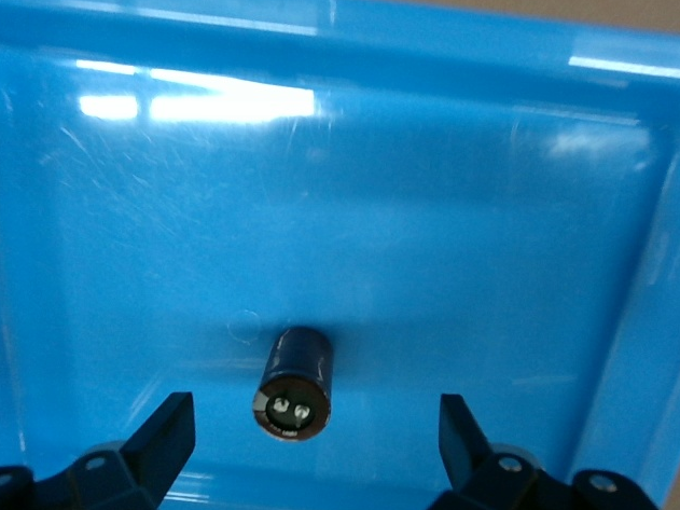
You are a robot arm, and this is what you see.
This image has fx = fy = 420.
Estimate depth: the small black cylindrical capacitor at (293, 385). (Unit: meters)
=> 0.155 m
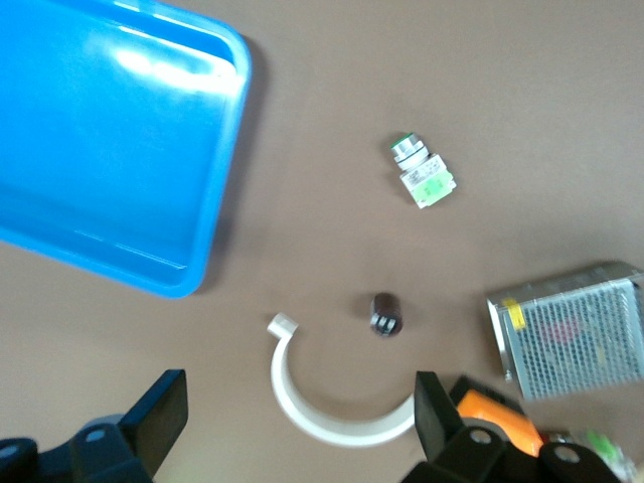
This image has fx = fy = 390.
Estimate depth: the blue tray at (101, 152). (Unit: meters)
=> 0.394 m
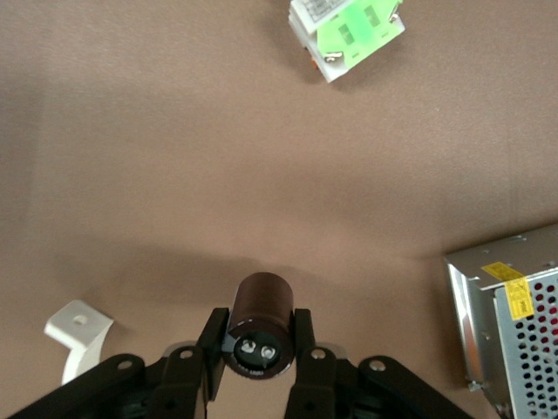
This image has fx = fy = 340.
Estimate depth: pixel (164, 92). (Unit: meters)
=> 0.166 m
